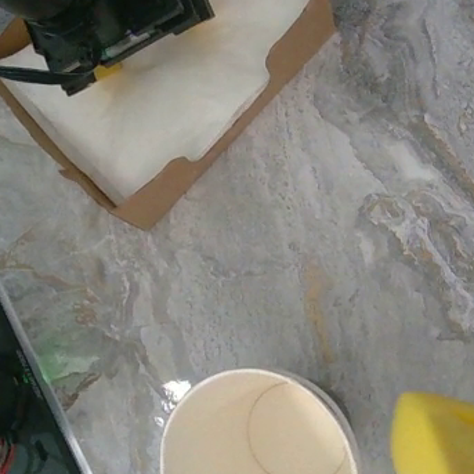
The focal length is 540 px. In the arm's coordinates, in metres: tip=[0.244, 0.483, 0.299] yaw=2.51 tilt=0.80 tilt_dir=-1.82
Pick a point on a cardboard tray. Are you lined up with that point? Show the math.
Cardboard tray: pixel (310, 31)
Spot straight below the gripper: (322, 391)
Error right in the image ≈ 0.002 m
Error up in the image ≈ 0.231 m
Image right, in the arm's axes = (cos(yaw), sin(yaw)) = (cos(2.51), sin(2.51)) = (-0.807, 0.590)
Image up, in the arm's axes = (-sin(yaw), cos(yaw)) = (-0.590, -0.807)
Move = error right * image right + error up * image up = 0.002 * (-0.807, 0.590) + 0.231 * (-0.590, -0.807) = (-0.138, -0.185) m
Target = tip + move = (0.244, 0.483) + (-0.138, -0.185) = (0.106, 0.298) m
Distance to move = sqrt((-0.138)^2 + (-0.185)^2) = 0.231 m
Lined up (within 0.02 m)? 0.231 >= 0.02, so no
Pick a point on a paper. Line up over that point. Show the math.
Paper: pixel (180, 91)
Spot straight below the gripper: (322, 391)
Error right in the image ≈ -0.097 m
Error up in the image ≈ 0.212 m
Image right, in the arm's axes = (cos(yaw), sin(yaw)) = (cos(2.51), sin(2.51)) = (-0.807, 0.590)
Image up, in the arm's axes = (-sin(yaw), cos(yaw)) = (-0.590, -0.807)
Move = error right * image right + error up * image up = -0.097 * (-0.807, 0.590) + 0.212 * (-0.590, -0.807) = (-0.047, -0.228) m
Target = tip + move = (0.244, 0.483) + (-0.047, -0.228) = (0.197, 0.255) m
Distance to move = sqrt((-0.047)^2 + (-0.228)^2) = 0.233 m
Lined up before the move (within 0.02 m)? 0.233 >= 0.02, so no
